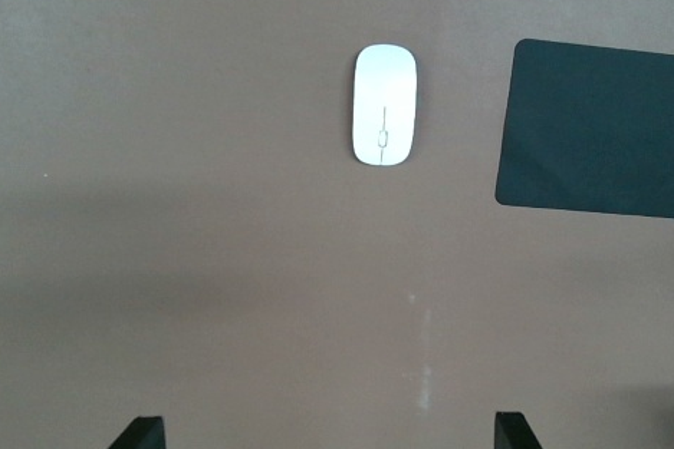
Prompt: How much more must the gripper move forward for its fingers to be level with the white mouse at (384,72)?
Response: 36.9 cm.

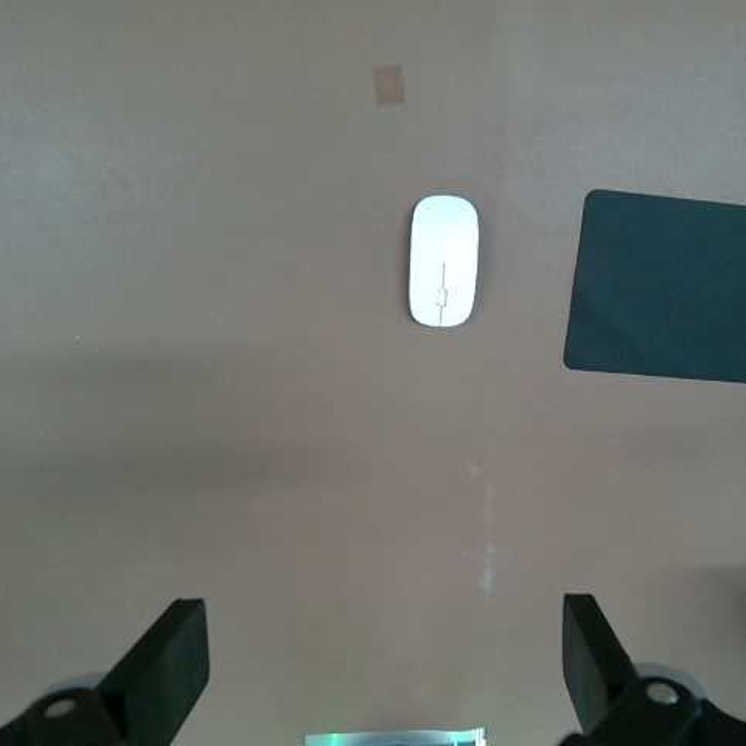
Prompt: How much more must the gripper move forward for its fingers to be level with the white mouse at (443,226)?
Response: 36.9 cm.

